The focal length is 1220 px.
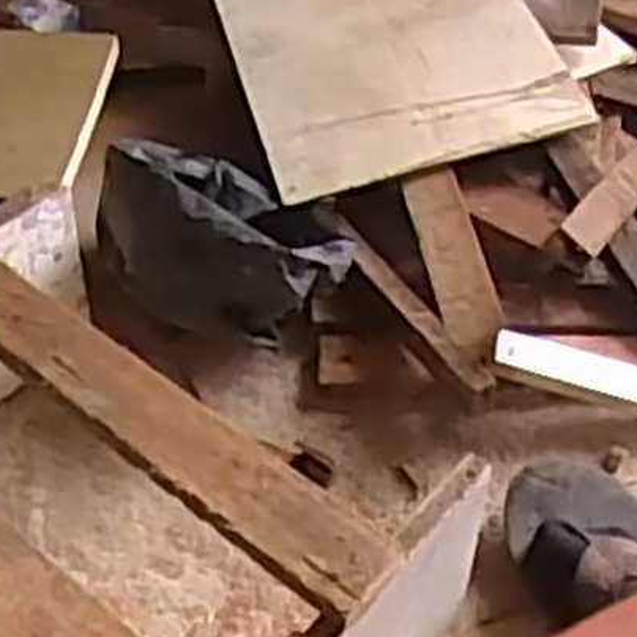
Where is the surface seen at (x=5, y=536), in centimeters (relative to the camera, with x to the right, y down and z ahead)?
(-15.3, 10.5, 62.6)

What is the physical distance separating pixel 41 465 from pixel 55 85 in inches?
14.21

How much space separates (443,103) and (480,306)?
0.20m

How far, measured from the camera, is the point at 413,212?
3.142ft

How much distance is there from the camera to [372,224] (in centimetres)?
95.9

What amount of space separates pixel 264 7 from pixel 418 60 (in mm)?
156

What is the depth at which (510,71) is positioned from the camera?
1.02 metres

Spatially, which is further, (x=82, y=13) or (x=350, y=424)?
(x=82, y=13)

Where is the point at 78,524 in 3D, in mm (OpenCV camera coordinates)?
(-156, 131, 827)

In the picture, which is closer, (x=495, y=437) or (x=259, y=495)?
(x=259, y=495)

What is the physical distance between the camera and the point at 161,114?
1.01 meters

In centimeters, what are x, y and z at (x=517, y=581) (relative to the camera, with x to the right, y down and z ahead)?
(12.6, 16.3, 79.2)

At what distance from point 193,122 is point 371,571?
492 mm

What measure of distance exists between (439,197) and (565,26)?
0.26m

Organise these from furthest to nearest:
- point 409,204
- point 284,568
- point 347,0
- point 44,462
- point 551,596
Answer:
point 347,0, point 409,204, point 44,462, point 551,596, point 284,568

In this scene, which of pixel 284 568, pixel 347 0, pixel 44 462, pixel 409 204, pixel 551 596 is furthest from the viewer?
pixel 347 0

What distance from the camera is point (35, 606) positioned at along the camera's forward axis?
23.59 inches

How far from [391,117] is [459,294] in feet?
0.58

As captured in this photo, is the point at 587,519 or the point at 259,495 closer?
the point at 259,495

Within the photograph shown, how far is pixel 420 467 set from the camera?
864mm

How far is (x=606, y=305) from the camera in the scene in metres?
0.95

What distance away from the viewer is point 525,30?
1.05 metres

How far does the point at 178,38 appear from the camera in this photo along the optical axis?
3.653 feet
